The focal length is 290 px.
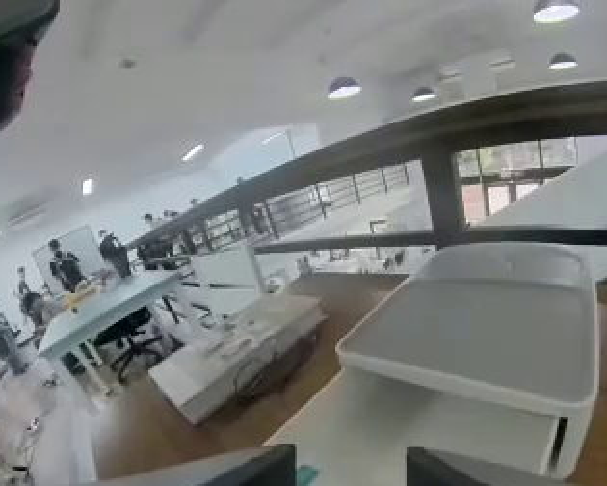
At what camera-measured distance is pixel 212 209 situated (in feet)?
3.853

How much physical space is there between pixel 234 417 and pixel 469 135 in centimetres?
55.4

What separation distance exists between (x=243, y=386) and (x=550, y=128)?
591 mm

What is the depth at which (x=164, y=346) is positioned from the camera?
2761mm

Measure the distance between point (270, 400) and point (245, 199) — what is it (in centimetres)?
73.2

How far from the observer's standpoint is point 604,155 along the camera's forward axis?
1.126 metres

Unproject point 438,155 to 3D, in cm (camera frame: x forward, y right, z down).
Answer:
(48.8, 23.4, -16.5)

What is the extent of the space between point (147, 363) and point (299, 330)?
2.700m

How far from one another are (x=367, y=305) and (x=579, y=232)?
39.5cm

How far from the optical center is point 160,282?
1494 millimetres

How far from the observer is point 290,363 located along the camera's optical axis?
418 mm

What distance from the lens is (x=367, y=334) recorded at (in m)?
0.247

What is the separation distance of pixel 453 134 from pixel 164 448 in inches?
25.40

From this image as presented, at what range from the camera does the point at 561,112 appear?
31.0 centimetres

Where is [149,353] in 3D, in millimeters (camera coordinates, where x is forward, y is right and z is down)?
(2579, -1531, 1009)

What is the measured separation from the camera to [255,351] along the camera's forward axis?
0.414 m

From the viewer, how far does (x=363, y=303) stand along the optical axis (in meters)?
0.542

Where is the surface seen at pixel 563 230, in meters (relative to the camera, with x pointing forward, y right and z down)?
(0.370, 0.419, -0.041)
